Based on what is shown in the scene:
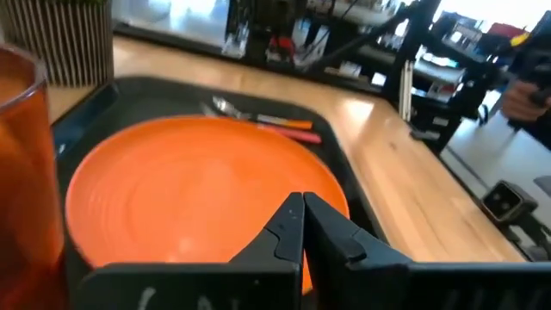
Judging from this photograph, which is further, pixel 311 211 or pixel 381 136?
pixel 381 136

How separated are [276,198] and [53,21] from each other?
1.192 ft

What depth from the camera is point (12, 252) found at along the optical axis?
4.56 inches

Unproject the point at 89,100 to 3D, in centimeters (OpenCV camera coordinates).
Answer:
(-24.5, -7.5, 35.8)

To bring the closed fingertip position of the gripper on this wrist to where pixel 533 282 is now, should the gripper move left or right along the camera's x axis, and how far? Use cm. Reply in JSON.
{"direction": "right", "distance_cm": 2.2}

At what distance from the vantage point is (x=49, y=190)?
0.401 ft

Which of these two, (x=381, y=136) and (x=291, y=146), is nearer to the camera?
(x=291, y=146)

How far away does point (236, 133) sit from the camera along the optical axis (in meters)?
0.370

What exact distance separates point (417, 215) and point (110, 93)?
1.518ft

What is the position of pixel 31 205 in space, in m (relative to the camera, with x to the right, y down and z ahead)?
(-0.102, 0.020, 0.114)

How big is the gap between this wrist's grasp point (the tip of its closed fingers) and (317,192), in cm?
20.7

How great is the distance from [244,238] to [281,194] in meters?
0.079

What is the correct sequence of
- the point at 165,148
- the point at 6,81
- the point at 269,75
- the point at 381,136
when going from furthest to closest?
the point at 269,75 → the point at 381,136 → the point at 165,148 → the point at 6,81

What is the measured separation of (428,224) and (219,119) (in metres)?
0.300

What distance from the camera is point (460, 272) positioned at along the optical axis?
0.112ft

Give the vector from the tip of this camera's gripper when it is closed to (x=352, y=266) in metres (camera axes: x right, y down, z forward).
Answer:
(0.005, 0.002, -0.055)

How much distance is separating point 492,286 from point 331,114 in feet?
1.802

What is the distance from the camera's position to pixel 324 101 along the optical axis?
62.4 cm

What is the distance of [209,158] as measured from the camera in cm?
34.1

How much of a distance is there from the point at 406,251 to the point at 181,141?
0.947 feet

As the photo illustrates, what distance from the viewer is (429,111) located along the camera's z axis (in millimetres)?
763

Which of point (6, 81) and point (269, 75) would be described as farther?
point (269, 75)

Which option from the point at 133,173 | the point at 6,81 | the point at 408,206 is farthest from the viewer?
the point at 408,206

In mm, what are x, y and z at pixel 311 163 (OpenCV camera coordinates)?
(41, 7, 344)

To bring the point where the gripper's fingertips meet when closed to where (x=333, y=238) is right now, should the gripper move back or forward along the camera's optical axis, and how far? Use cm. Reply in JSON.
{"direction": "back", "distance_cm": 4.3}

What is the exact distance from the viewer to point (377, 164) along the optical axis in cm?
44.8

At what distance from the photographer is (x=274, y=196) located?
12.19 inches
